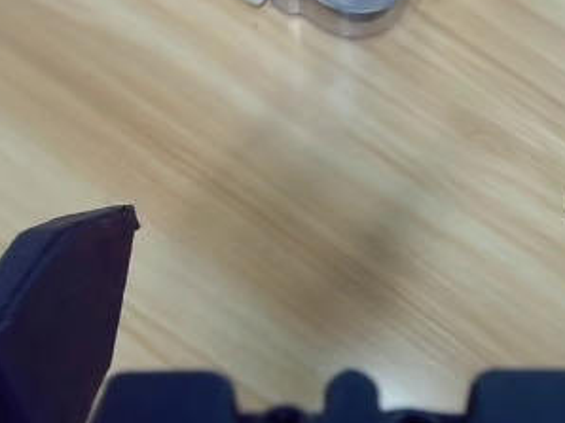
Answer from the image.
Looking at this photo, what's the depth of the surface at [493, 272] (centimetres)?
around 28.4 centimetres

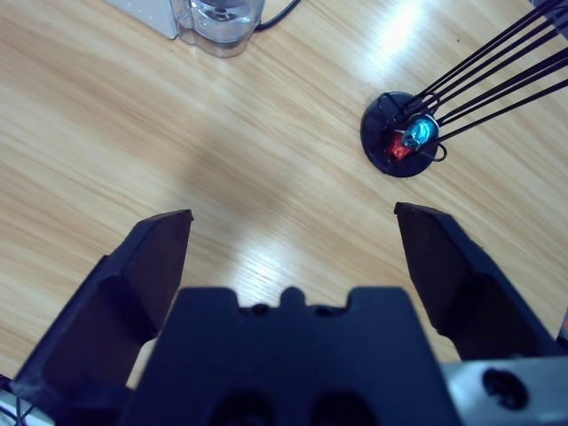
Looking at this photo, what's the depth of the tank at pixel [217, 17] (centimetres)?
around 24.1 centimetres

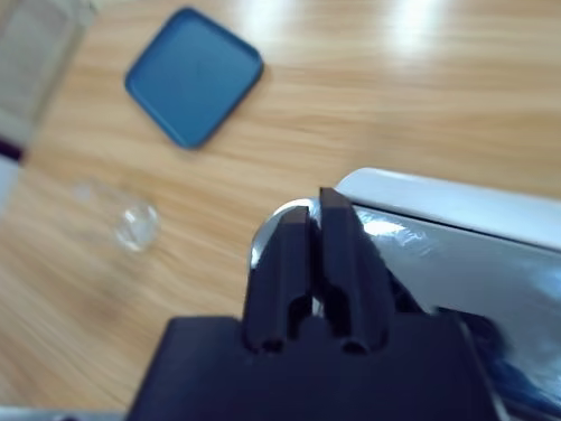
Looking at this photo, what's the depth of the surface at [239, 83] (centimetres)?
around 46.7 centimetres

